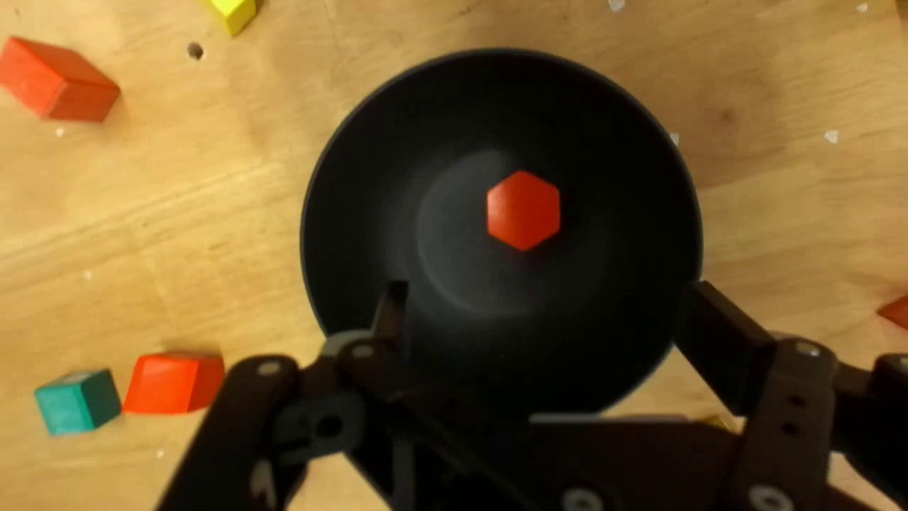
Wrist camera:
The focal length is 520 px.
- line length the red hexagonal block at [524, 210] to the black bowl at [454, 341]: 3.4 inches
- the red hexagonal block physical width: 1.3 inches
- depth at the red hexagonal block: 9.7 inches
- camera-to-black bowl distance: 11.2 inches
